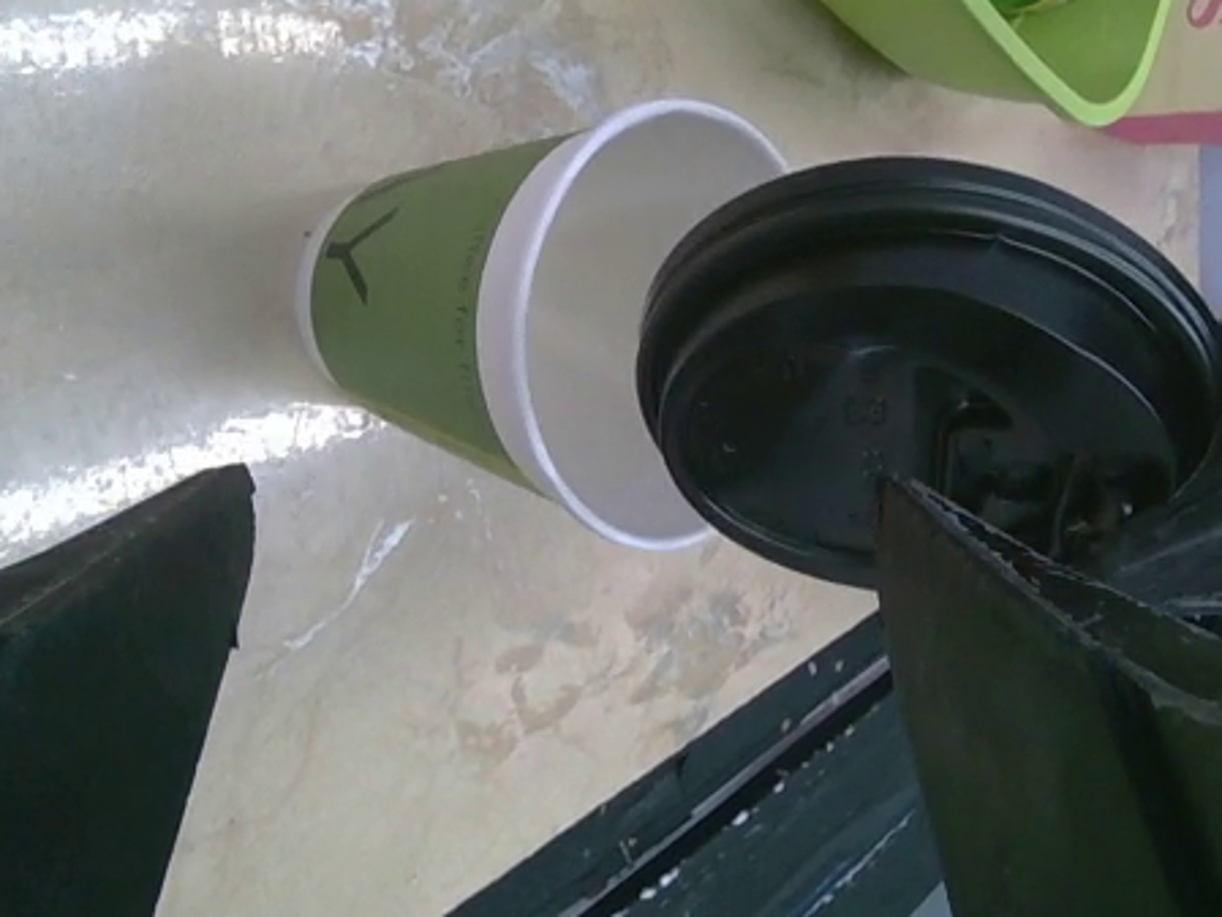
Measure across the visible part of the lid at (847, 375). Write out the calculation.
Real size: about 8.4 cm
Edges: (645, 405), (1213, 321)
Size in the image = sqrt((1213 - 645)^2 + (405 - 321)^2) = 574 px
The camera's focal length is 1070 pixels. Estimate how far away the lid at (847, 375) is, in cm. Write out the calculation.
Distance = focal length * real size / size in the image = 1070 * 8.4 / 574 = 15.7 cm
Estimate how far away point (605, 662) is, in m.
0.36
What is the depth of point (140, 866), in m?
0.11
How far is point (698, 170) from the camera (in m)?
0.22
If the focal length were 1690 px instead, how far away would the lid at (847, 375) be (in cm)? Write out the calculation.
Distance = focal length * real size / size in the image = 1690 * 8.4 / 574 = 24.7 cm
